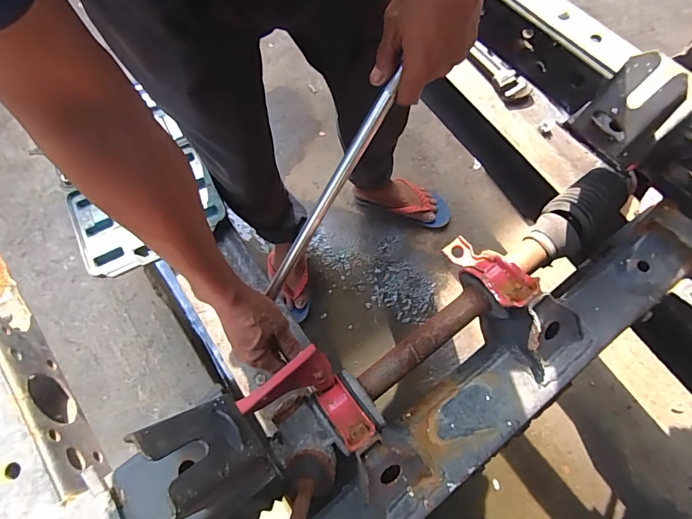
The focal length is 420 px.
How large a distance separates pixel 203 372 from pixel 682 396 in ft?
3.622

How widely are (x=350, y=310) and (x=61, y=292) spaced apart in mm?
703

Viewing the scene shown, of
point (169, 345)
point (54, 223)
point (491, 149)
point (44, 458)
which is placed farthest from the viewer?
point (54, 223)

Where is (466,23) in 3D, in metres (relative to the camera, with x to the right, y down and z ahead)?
(0.105, -0.206, 0.365)

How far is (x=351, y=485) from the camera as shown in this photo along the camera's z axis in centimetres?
46.7

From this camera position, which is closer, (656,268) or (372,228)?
(656,268)

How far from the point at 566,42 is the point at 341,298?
75.7 centimetres

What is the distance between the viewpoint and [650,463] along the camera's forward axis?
0.933m

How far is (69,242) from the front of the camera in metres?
1.076

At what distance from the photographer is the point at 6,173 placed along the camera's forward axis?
1.151 m

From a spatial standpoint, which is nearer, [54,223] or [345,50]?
[345,50]

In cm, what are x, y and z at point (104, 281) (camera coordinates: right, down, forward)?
(-58.5, 5.4, 103.3)

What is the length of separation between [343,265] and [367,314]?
0.475ft

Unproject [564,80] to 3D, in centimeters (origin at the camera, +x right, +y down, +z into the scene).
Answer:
(27.2, -22.3, 51.8)

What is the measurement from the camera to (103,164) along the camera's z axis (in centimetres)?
35.1

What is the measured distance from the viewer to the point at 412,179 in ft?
3.706

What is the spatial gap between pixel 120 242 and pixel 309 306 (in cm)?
48.3

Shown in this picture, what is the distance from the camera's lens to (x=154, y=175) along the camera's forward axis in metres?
0.387

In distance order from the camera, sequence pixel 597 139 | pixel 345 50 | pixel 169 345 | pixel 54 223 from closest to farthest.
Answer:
pixel 597 139 < pixel 345 50 < pixel 169 345 < pixel 54 223

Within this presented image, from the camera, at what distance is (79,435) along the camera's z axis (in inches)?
16.43

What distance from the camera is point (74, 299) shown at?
1023 mm

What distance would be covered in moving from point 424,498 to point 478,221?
32.40 inches

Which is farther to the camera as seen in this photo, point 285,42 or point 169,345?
point 285,42
